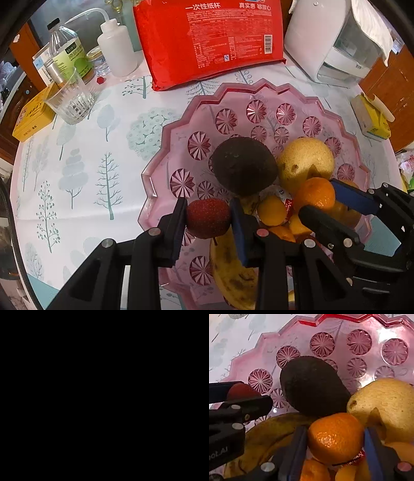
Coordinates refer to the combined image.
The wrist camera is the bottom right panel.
How far off is the yellow pear near column 389, row 408 from whoever took this picture? (in centimeters) Return JSON.
=> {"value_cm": 13.5}
Determine whether the dark avocado near column 313, row 388 is positioned farther from the camera than the spot at pixel column 301, row 339. Return JSON.
=> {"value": false}
Given 20cm, is the red strawberry near column 240, row 391 nearer the camera than that? Return JSON.
=> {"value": true}
camera to the spotted banana near column 268, row 438 distance pls
(in centimeters) Return JSON.
=> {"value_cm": 17.3}
between the spot at pixel column 270, row 363 and the spot at pixel column 357, row 450 which is further from camera
Return JSON.
=> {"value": "spot at pixel column 270, row 363"}
How far is the spot at pixel column 258, row 330 from where the picture was taken? (in centimeters) Return JSON.
=> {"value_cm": 32.9}
I'd like the distance from the camera to the spot at pixel column 335, row 427. (in centimeters) Return JSON.
=> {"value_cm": 11.4}
Depth estimate for the spot at pixel column 246, row 411, please. (in centimeters) Return JSON.
=> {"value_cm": 13.7}
